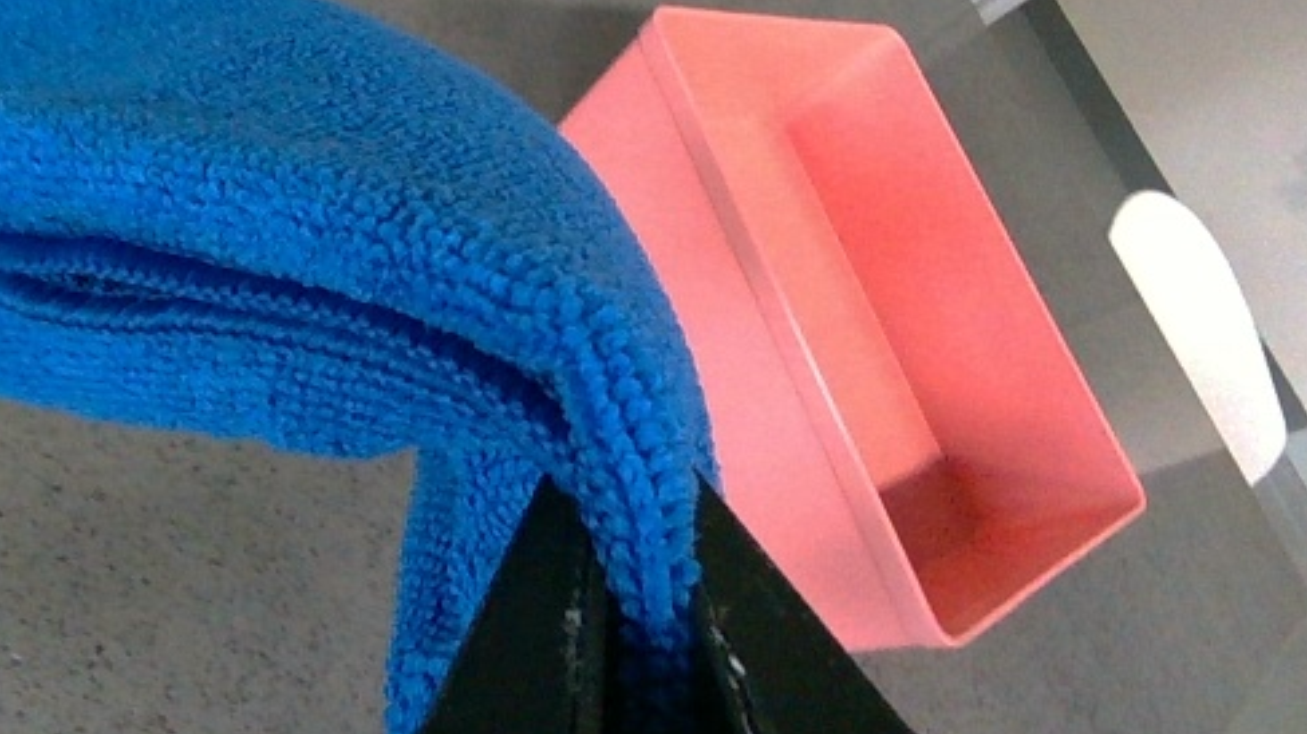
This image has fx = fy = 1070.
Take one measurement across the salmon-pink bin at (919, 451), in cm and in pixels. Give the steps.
Actual size ≈ 33.3 cm
Edges: (677, 9), (1000, 617)
Size in pixels = sqrt((1000 - 677)^2 + (617 - 9)^2) = 688 px
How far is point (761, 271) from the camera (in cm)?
49.1
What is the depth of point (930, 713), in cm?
58.7
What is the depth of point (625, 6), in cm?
72.5
